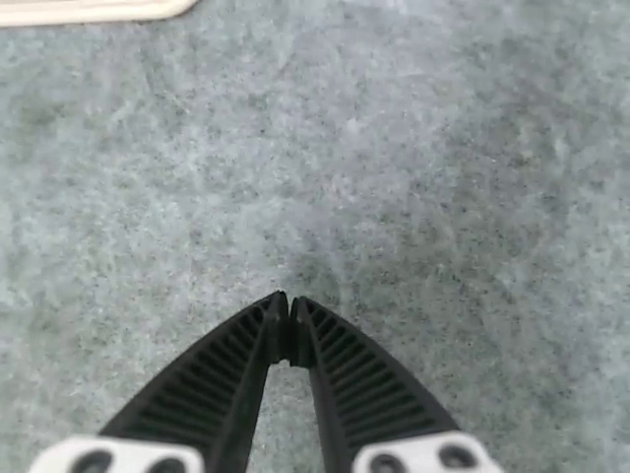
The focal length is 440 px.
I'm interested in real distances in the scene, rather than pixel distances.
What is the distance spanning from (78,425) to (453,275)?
12.7 cm

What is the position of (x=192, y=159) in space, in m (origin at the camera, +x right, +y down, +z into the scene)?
(-0.044, -0.026, 0.149)

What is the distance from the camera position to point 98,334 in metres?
0.143

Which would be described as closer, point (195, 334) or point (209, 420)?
point (209, 420)

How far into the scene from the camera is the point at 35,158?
0.150 metres

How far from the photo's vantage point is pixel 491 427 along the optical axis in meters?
0.136

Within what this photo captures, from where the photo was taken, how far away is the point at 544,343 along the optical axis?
13.9 centimetres

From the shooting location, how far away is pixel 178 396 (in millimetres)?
88

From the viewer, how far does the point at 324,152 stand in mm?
148

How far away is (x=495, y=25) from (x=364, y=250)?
89 millimetres

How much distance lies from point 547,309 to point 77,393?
0.151 m

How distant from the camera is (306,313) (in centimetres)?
12.0

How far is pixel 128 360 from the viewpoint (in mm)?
141

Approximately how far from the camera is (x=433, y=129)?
0.485 ft

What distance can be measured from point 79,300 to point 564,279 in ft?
0.510

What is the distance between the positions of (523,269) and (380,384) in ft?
0.242

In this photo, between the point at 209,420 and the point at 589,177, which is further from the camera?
the point at 589,177

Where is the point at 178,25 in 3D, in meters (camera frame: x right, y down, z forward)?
(-0.051, -0.073, 0.154)

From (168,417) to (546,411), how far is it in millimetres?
112

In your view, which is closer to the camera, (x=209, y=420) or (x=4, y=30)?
(x=209, y=420)

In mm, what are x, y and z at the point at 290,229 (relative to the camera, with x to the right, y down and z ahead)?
(-11, -3, 145)
